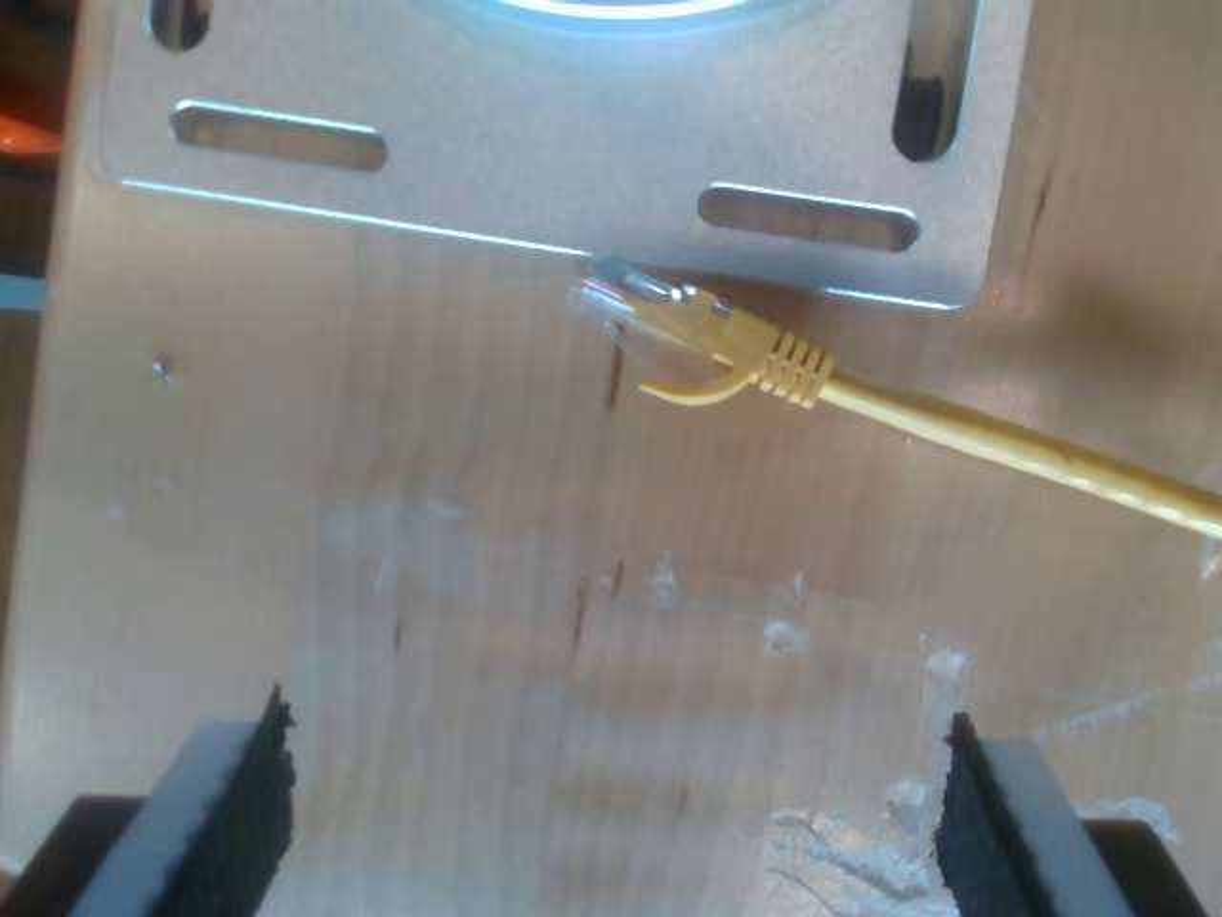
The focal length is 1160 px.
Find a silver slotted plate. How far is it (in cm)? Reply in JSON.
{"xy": [575, 155], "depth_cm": 16.3}
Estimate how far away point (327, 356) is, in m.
0.172
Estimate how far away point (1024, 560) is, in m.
0.172
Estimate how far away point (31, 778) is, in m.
0.182
